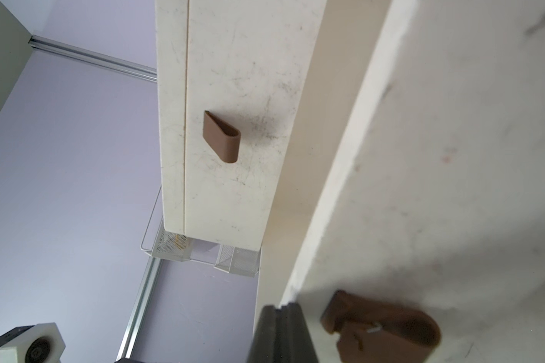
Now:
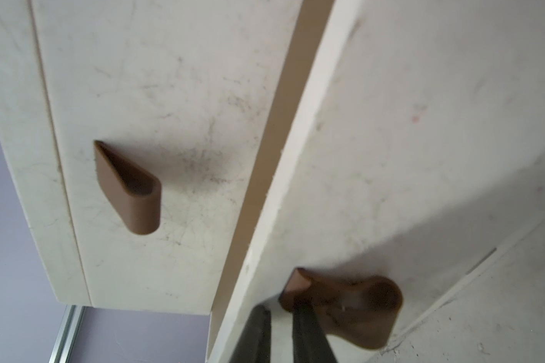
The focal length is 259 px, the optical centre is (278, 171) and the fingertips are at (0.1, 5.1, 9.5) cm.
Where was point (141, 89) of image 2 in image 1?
[232, 80]
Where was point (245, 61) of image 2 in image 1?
[288, 62]
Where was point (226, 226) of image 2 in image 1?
[274, 171]
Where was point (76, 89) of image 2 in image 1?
[200, 81]
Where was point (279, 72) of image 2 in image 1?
[307, 68]
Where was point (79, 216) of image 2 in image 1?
[189, 160]
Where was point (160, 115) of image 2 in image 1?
[240, 95]
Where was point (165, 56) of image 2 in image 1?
[246, 61]
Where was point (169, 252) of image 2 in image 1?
[237, 191]
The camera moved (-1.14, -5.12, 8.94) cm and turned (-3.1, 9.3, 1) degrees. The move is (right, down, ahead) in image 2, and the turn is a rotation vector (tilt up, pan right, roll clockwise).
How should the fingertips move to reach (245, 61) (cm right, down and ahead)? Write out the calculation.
Same point in image 1: (288, 62)
Lens distortion: small, but non-square pixels can throw off triangulation
Depth ≈ 8.4 cm
Right of the camera ≈ -1.1 cm
Down from the camera ≈ -3.4 cm
Offset = (right, down, depth) − fingertips = (-1.1, -3.4, 8.4) − (0.1, 5.1, 9.5) = (-1.2, -8.5, -1.1) cm
Would closing now pinch that exact spot? no
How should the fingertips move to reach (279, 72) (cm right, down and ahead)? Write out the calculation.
Same point in image 1: (307, 68)
Lens distortion: small, but non-square pixels can throw off triangulation
Depth ≈ 8.9 cm
Right of the camera ≈ 0.0 cm
Down from the camera ≈ -3.2 cm
Offset = (right, down, depth) − fingertips = (0.0, -3.2, 8.9) − (0.1, 5.1, 9.5) = (-0.1, -8.3, -0.6) cm
Would closing now pinch that exact spot? no
